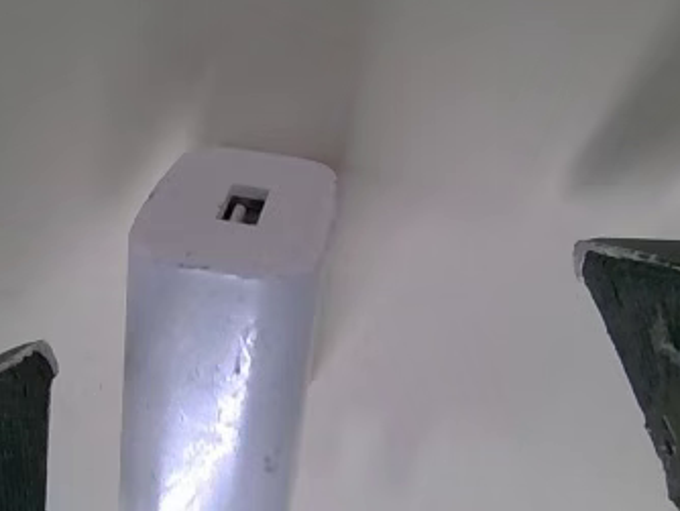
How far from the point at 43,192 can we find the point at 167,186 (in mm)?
34

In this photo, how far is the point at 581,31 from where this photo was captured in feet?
0.361

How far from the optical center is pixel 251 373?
0.094 m

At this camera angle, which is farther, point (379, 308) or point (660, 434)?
point (379, 308)

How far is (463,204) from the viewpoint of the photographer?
0.398ft

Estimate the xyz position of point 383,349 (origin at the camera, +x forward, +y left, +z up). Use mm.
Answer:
(130, -7, -15)

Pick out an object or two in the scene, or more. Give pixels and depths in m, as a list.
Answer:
- white charger (216, 365): 0.094 m

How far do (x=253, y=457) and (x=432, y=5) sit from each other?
64 millimetres

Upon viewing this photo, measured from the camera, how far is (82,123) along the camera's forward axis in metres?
0.119

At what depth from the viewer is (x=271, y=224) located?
0.098 meters

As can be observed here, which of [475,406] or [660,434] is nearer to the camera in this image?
[660,434]

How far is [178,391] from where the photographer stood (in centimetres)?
9.5

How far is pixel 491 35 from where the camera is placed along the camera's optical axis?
112mm

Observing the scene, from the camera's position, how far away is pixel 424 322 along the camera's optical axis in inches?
5.04

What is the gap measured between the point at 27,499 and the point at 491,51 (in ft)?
0.271

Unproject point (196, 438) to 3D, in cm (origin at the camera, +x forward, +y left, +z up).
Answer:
(9.8, 1.8, -2.3)

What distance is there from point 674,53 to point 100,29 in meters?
0.078
